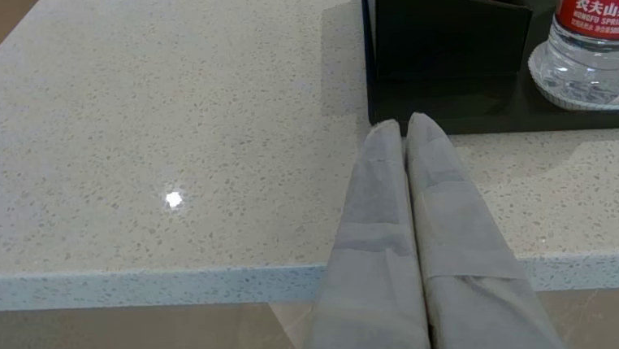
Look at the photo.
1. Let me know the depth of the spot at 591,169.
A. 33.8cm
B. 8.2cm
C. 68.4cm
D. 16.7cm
A
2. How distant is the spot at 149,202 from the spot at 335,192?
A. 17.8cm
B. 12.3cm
B
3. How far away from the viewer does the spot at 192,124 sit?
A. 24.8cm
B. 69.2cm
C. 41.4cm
C
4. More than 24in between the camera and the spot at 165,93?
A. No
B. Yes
A
